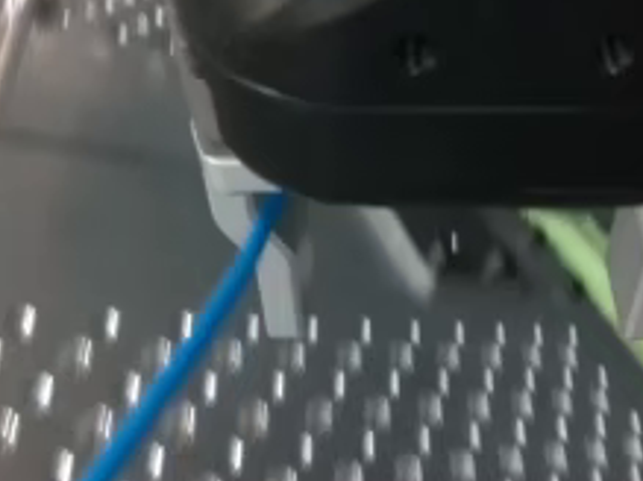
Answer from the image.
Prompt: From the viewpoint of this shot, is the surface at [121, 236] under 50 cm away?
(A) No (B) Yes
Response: B

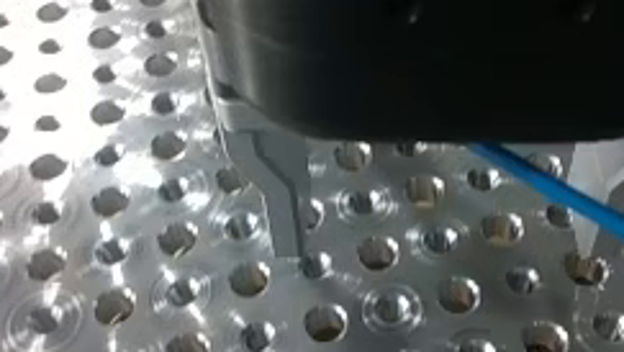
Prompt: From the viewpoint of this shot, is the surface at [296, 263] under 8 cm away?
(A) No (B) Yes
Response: A

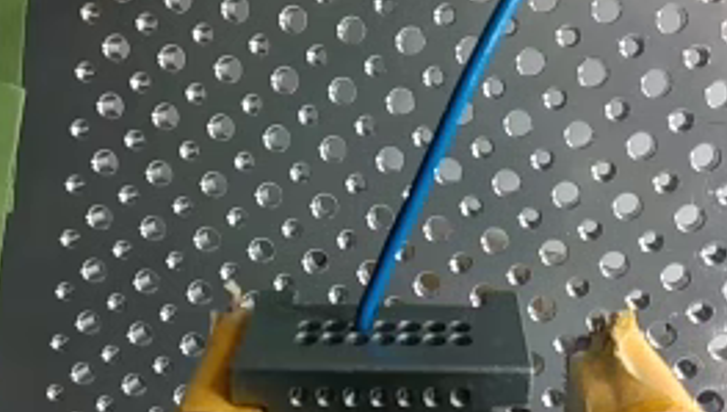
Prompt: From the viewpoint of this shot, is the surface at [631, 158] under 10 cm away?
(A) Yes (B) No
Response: B

